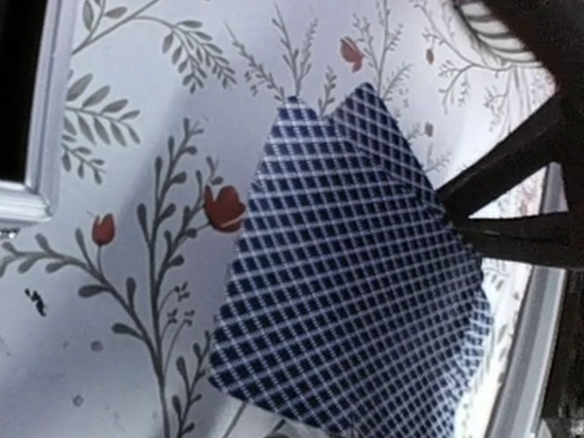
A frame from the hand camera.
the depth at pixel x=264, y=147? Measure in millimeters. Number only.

142

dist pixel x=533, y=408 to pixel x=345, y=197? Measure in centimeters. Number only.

18.2

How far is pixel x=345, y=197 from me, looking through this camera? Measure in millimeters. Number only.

155

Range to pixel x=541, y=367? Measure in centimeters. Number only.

26.8

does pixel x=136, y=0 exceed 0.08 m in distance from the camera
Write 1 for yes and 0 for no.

1

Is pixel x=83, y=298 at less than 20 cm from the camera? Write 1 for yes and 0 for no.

1

